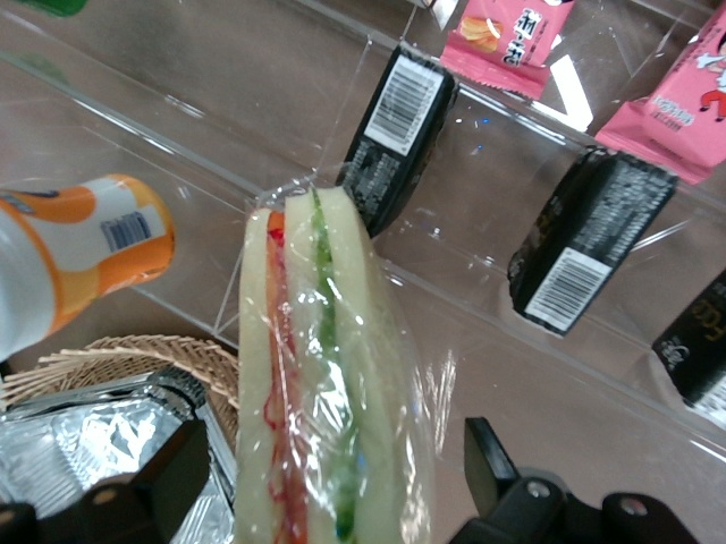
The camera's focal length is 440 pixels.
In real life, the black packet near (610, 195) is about 7cm long.
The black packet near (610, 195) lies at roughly 16cm from the camera.
